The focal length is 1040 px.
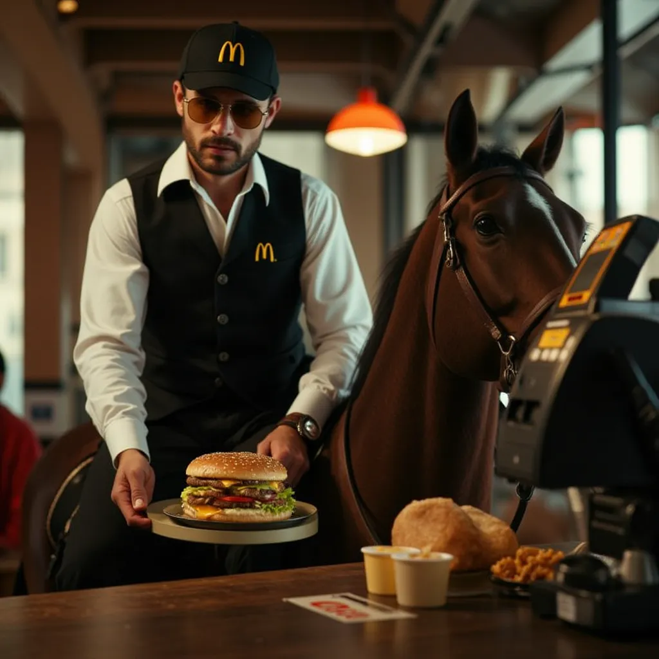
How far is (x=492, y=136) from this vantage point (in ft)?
34.8

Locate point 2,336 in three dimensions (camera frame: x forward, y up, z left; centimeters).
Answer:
(1678, -12, 529)

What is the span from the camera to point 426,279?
2264mm

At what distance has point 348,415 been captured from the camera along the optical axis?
2.34 m

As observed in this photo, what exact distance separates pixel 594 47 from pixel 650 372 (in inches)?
276

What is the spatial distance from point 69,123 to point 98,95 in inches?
19.6

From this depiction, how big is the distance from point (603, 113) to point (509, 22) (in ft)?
10.8

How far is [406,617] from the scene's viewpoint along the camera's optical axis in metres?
1.24

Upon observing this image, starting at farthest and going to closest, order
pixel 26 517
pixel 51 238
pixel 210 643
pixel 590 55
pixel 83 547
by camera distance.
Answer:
pixel 51 238 > pixel 590 55 > pixel 26 517 > pixel 83 547 > pixel 210 643

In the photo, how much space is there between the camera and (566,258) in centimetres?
187

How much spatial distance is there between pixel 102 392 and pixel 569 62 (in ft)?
21.6

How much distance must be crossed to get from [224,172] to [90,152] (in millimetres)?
8869

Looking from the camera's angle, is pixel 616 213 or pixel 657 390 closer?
pixel 657 390

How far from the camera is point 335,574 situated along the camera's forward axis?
4.92 ft

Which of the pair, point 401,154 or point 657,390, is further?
point 401,154

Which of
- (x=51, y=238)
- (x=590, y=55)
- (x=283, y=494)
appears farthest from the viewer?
(x=51, y=238)

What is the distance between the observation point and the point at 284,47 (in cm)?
910

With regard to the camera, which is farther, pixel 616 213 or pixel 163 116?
pixel 163 116

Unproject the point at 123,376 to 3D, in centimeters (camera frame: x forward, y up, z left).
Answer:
(243, -11, 48)

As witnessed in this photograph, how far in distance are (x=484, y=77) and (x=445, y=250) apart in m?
6.91

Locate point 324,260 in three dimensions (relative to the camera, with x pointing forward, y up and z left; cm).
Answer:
(265, 18, 1)

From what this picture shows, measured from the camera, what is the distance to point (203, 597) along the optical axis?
4.38ft

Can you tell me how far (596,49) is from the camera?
7707 millimetres
